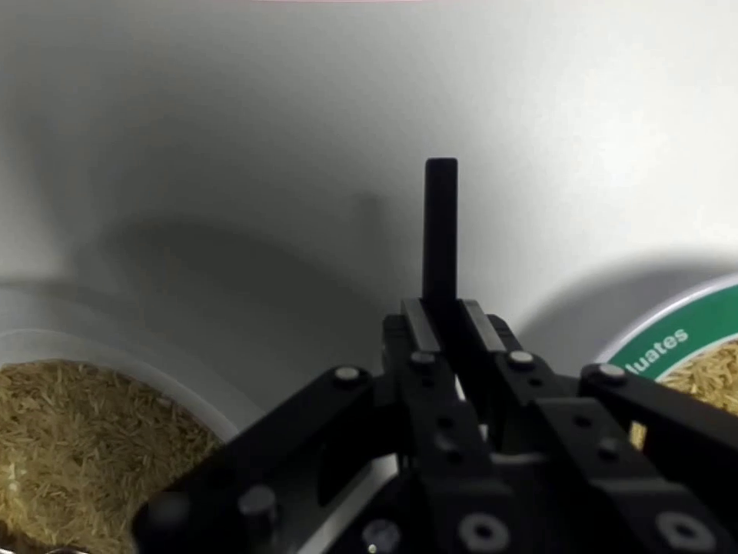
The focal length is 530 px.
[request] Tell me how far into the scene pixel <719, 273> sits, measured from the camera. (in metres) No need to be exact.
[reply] The depth is 0.23 metres.
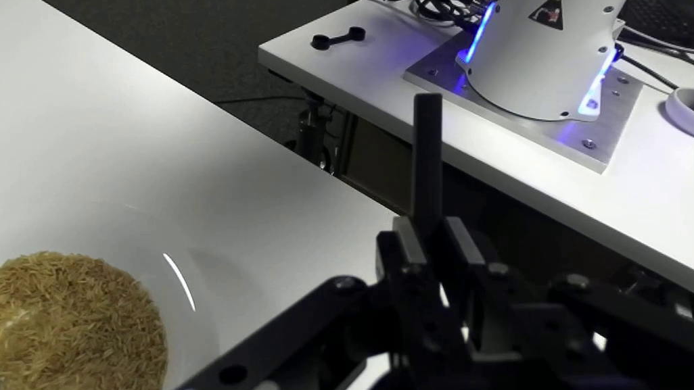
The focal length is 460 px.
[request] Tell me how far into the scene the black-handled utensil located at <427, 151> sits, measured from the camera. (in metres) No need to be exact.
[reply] The depth is 0.17 metres.
